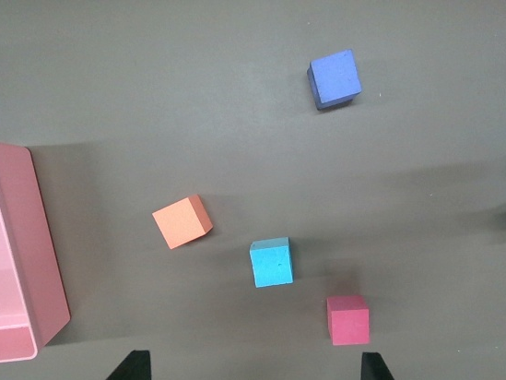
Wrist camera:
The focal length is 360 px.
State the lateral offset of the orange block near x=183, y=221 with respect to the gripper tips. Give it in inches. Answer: From here, 5.2 in left.
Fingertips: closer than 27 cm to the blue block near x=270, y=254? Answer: No.
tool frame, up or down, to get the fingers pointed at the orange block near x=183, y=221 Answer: It's up in the gripper's frame.
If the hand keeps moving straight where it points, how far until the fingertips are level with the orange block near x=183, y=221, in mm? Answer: About 365 mm.
